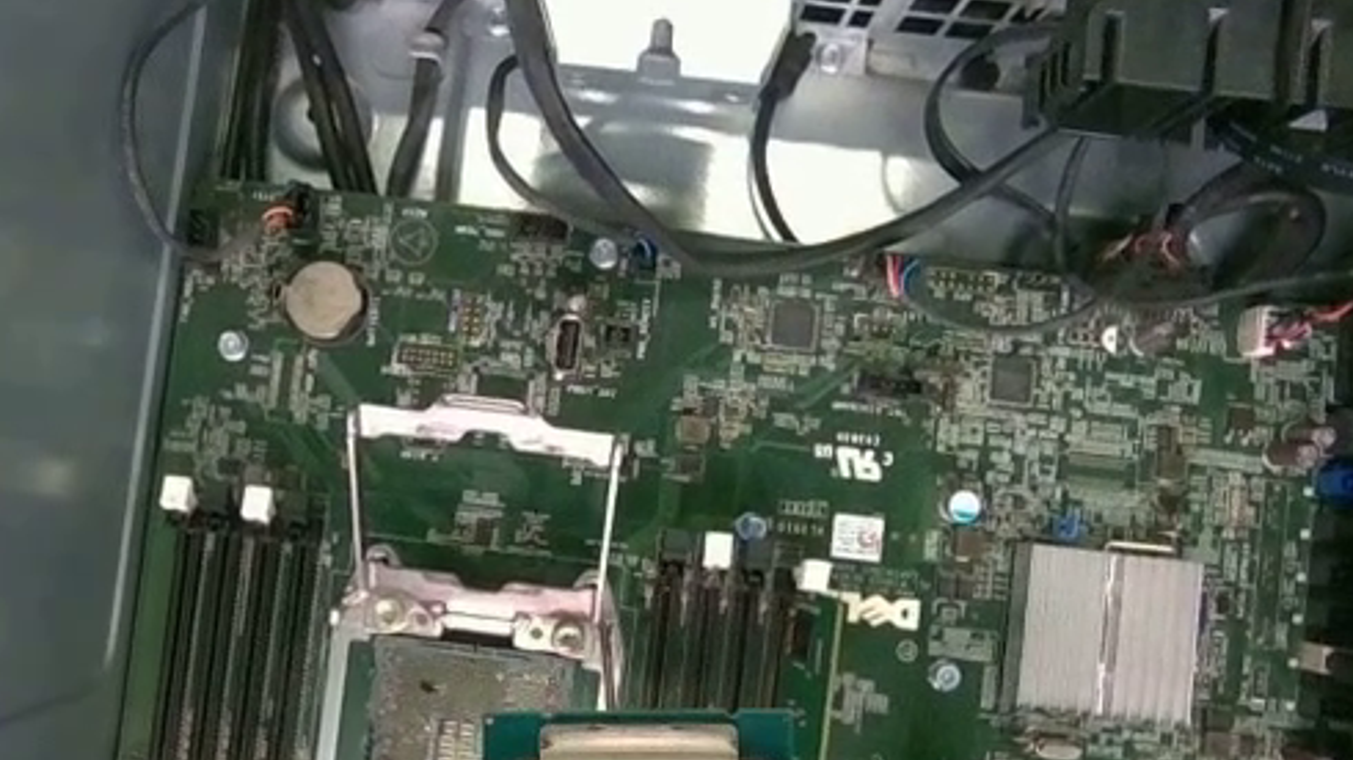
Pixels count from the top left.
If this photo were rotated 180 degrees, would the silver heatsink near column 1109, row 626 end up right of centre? No
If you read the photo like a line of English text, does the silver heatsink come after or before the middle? After
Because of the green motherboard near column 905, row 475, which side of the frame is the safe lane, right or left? Left
